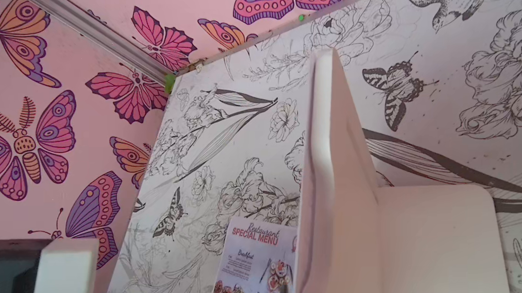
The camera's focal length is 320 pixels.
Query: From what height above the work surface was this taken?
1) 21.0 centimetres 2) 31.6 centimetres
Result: 2
